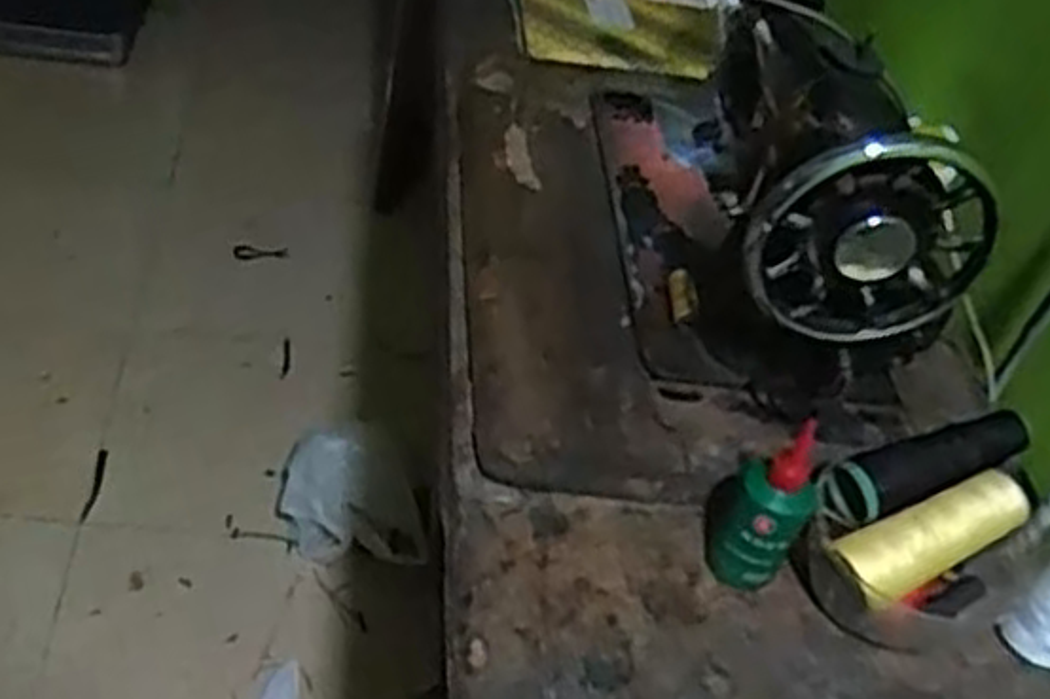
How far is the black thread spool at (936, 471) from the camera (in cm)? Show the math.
Opposite edges: (820, 504), (1028, 429)
Actual size ≈ 13.0 cm
Size in pixels = √((1028 - 820)² + (504 - 429)²) = 221 px
Focal length ≈ 1210 px
Distance from the camera = focal length · actual size / size in pixels = 1210 · 13.0 / 221 = 71.2 cm
